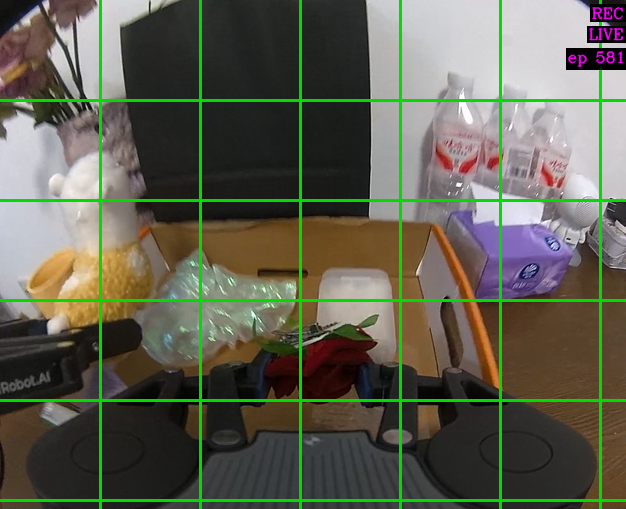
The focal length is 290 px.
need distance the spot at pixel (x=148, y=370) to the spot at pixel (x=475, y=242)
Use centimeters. 35 cm
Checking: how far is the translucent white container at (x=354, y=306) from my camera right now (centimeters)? 23 cm
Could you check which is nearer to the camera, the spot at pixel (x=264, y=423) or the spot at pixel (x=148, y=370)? the spot at pixel (x=264, y=423)
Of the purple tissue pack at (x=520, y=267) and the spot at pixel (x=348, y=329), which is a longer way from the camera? the purple tissue pack at (x=520, y=267)
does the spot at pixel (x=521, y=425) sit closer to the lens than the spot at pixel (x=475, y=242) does yes
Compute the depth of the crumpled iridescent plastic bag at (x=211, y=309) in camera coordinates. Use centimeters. 24 cm
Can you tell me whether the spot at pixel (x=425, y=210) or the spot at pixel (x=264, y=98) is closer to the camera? the spot at pixel (x=264, y=98)
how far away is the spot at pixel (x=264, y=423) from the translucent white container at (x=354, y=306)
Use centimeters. 12 cm
